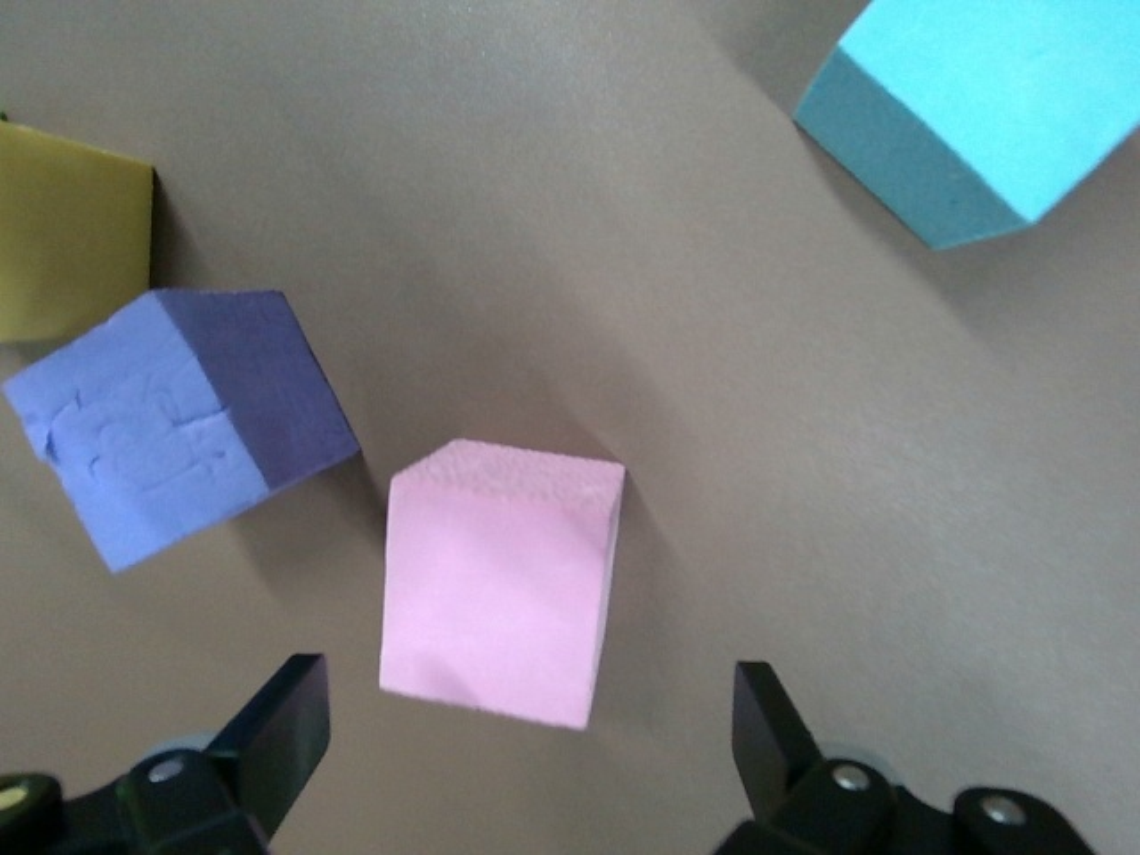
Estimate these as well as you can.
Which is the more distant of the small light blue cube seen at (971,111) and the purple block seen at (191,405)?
purple block
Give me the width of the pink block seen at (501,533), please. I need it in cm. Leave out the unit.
6.0
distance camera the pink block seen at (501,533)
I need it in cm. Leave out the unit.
18.1
